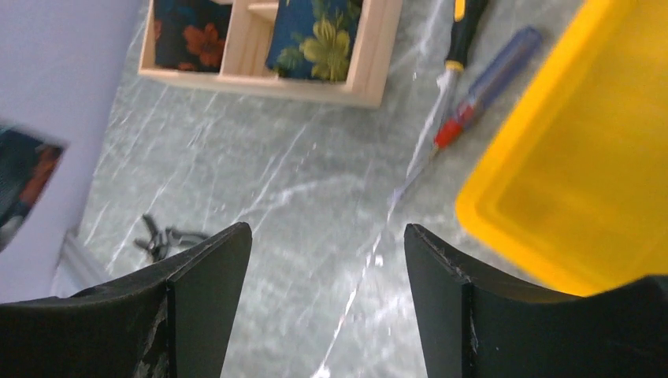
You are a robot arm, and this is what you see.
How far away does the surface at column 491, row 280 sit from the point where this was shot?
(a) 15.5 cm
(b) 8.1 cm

b

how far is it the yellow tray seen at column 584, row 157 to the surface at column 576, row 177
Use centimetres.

1.4 cm

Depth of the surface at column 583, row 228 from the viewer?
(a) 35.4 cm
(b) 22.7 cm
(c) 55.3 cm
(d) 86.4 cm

b

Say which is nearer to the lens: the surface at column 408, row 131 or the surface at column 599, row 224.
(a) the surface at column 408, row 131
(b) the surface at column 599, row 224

b

